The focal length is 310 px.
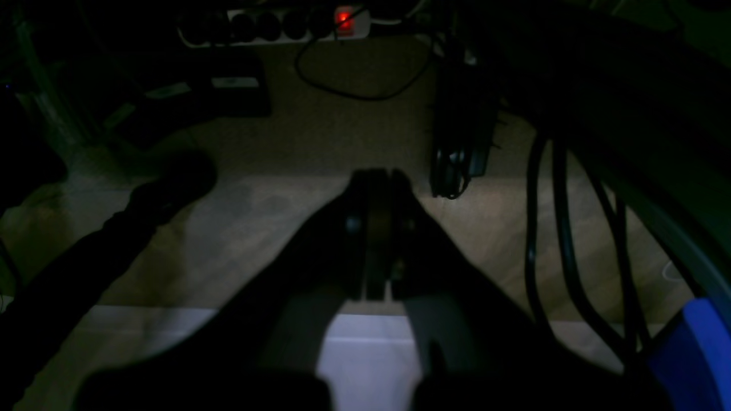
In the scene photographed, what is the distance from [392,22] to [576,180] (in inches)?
24.86

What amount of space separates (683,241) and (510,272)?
91.0 cm

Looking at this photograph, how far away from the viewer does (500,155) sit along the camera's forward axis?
737 millimetres

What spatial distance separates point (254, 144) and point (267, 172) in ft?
0.247

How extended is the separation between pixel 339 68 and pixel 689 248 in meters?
0.592

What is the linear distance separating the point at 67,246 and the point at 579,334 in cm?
174.3

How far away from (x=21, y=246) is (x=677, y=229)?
4.998 feet

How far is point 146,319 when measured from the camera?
43.12 inches

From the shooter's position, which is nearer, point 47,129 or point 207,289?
point 47,129

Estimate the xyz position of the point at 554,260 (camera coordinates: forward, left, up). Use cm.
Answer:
(99.2, -58.5, -16.4)

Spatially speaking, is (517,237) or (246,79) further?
(517,237)

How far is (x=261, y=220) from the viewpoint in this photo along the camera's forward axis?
851mm

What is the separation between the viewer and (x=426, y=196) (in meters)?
0.775

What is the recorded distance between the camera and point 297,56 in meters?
0.595

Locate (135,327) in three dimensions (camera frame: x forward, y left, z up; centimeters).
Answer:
(107.6, 82.9, -41.8)

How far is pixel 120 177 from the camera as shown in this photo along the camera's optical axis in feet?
2.599

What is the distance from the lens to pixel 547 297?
3.545ft

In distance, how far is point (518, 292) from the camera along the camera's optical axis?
1.018 m

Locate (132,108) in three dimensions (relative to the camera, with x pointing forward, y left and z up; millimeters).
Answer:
(640, 497, 210)

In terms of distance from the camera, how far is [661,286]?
97.4 centimetres

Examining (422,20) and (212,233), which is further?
(212,233)

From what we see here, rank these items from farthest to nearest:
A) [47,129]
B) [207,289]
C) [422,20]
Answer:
[207,289]
[47,129]
[422,20]

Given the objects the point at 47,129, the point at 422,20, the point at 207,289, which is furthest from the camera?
the point at 207,289
